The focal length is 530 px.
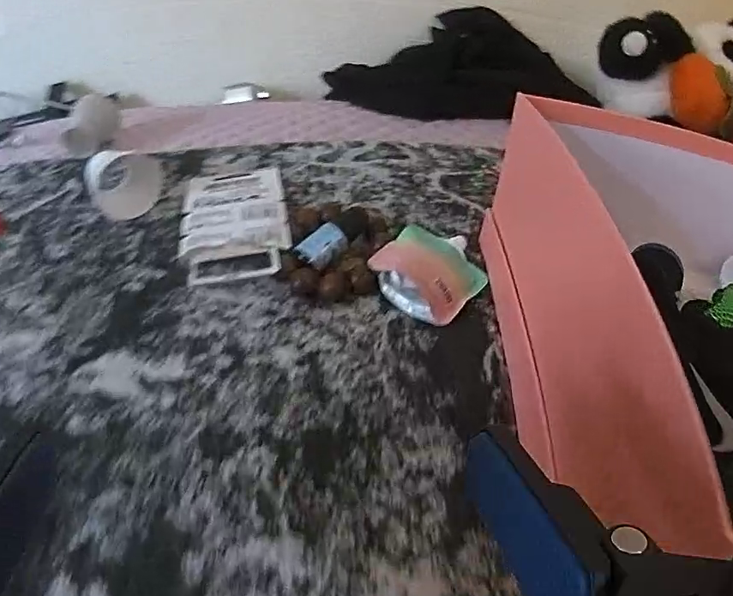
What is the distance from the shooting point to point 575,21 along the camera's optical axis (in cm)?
63.3

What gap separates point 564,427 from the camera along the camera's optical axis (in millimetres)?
216

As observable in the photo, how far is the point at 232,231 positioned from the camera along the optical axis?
1.207ft

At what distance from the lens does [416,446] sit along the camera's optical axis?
0.857ft

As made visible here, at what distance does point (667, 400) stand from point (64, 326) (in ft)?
1.073

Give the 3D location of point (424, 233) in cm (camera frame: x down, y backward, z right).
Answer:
(-4.6, -37.9, 4.3)

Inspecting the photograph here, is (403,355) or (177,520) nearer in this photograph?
(177,520)

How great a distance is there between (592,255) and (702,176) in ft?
0.761

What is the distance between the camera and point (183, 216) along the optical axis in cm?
39.8

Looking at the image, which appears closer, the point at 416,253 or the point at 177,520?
the point at 177,520

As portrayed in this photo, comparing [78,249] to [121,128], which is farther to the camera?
[121,128]

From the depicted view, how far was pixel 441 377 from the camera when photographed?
29.8 cm

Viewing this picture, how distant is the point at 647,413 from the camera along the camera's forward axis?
0.153 m

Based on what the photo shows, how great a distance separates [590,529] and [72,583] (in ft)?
0.694

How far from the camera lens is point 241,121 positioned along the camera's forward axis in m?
0.554

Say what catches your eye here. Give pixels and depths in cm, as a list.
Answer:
- small blue bottle (327,243): 35.6 cm
- pastel pouch (433,275): 34.7 cm
- pink box (600,357): 19.4 cm
- panda plush (673,69): 51.1 cm

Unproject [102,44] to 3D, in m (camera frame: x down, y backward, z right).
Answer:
(-0.359, -0.605, -0.354)

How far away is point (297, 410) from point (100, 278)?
0.585 feet
